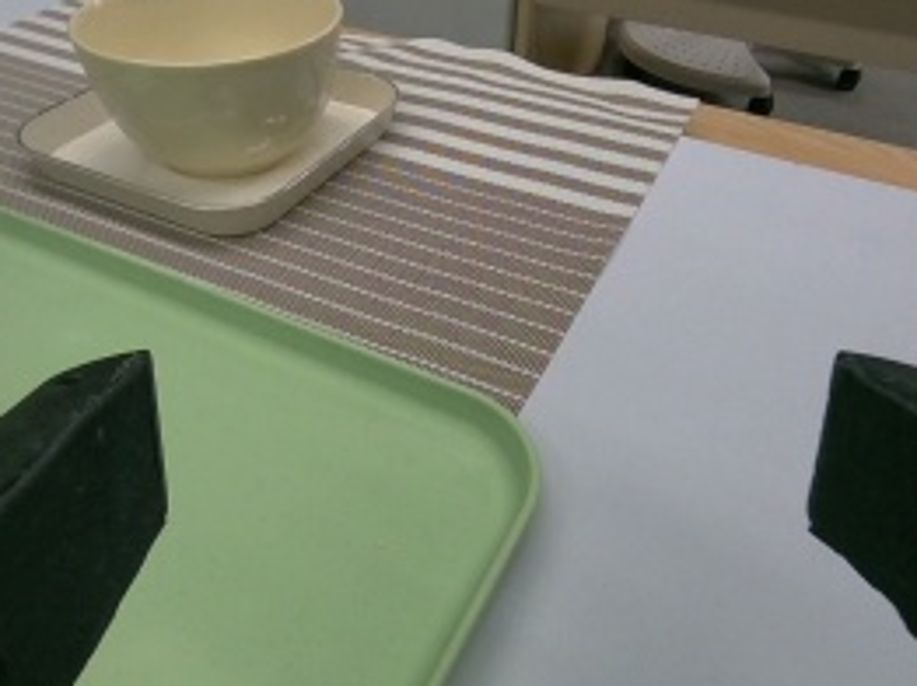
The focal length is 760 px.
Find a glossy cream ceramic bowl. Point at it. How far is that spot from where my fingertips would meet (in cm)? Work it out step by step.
Where the fingertips would meet: pixel (479, 382), depth: about 11.2 cm
Glossy cream ceramic bowl: pixel (176, 33), depth: about 38.7 cm
Forward = object depth - fingertip depth = 38.7 - 11.2 = 27.5 cm
Right of the fingertips: about -13.2 cm
Down from the fingertips: about -16.2 cm
Straight-line distance = sqrt(forward^2 + right^2 + down^2) = sqrt(27.5^2 + (-13.2)^2 + (-16.2)^2) = 34.5 cm
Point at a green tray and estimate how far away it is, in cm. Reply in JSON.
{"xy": [355, 470], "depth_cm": 23.3}
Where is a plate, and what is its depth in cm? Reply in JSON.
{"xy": [89, 155], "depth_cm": 37.7}
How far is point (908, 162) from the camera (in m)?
0.412
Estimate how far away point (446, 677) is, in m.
0.176
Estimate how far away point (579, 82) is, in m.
0.456
